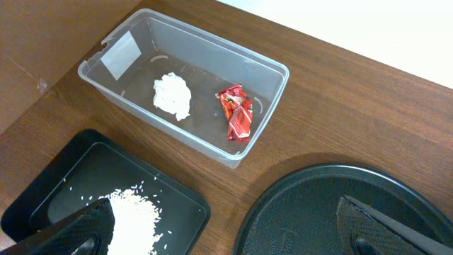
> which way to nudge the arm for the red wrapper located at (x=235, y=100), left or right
right
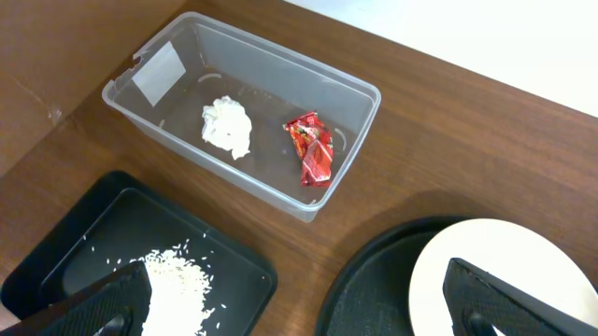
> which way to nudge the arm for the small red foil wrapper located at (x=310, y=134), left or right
right
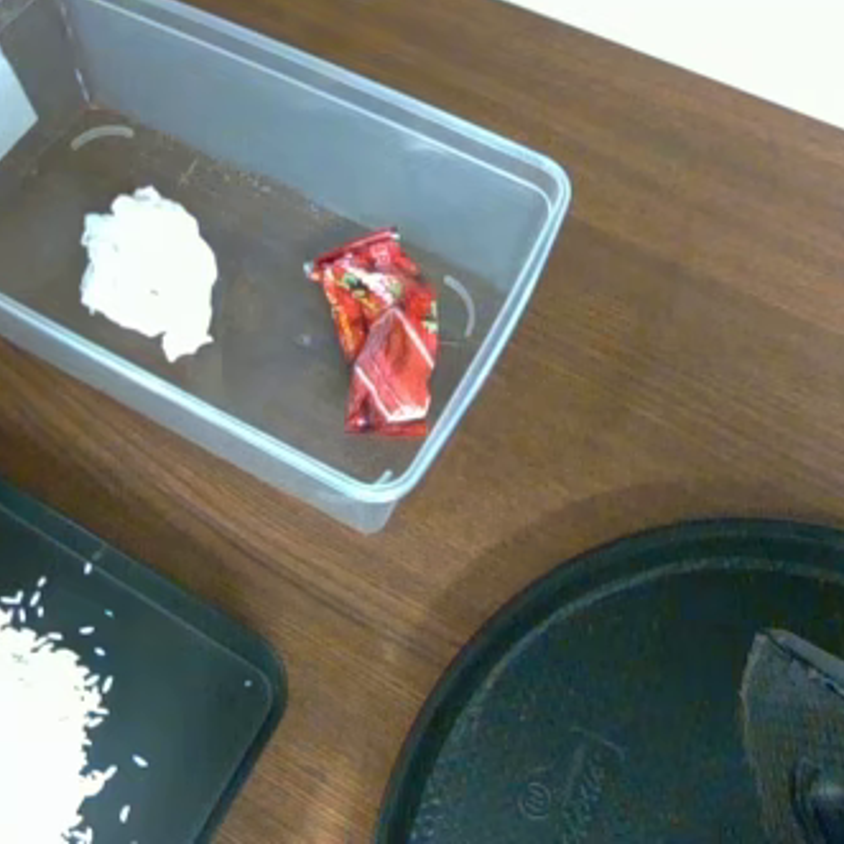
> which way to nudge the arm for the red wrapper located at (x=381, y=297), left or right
right
